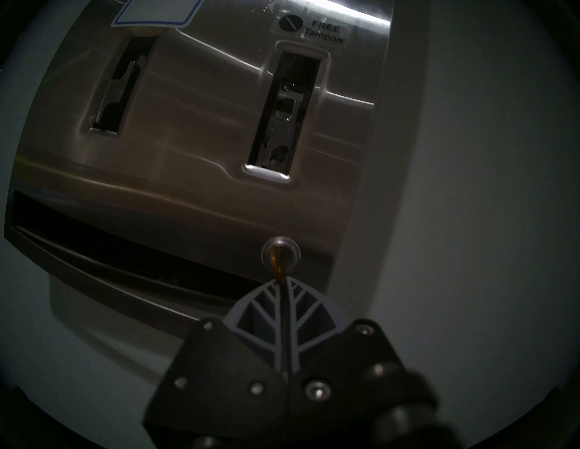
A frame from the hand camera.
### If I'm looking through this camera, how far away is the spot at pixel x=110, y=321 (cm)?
21.0 cm

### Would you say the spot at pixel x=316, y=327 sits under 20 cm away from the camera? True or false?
True

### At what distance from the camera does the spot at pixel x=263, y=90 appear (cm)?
14.3 cm

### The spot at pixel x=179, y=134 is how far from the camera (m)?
0.138 m

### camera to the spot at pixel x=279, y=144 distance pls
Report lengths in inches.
5.7 in

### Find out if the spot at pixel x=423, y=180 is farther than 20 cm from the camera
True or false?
True

